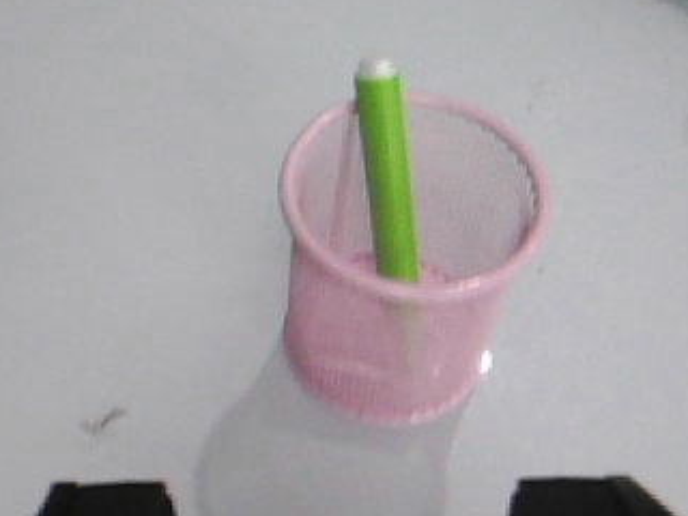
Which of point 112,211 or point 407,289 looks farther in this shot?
point 112,211

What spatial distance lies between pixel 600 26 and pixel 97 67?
0.837 ft

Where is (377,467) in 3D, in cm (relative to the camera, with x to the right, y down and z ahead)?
(1.3, 7.9, 39.8)

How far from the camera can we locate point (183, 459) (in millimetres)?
394

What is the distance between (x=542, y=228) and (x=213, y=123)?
20.3 centimetres

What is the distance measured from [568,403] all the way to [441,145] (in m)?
0.119

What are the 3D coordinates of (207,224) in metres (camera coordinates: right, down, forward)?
(-0.059, -0.014, 0.459)

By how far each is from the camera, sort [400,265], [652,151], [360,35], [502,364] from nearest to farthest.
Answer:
[400,265]
[502,364]
[652,151]
[360,35]

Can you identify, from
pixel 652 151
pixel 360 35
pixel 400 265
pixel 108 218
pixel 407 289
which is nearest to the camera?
pixel 407 289

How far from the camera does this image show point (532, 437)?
41.0 cm

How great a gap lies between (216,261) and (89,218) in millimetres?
59

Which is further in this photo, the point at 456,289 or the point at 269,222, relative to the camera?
the point at 269,222

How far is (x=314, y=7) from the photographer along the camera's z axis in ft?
1.786

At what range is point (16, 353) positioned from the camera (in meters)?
0.415

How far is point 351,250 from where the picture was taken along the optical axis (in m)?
0.416

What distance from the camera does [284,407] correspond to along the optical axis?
0.410 m

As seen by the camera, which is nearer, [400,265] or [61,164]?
[400,265]

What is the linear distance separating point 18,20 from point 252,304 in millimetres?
203

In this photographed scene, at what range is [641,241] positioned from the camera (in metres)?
0.472

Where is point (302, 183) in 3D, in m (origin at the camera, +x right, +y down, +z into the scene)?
(-0.014, -0.025, 0.357)

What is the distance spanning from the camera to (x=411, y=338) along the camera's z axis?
35.4 cm

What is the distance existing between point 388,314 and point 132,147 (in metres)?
0.191

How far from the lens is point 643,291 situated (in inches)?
17.95
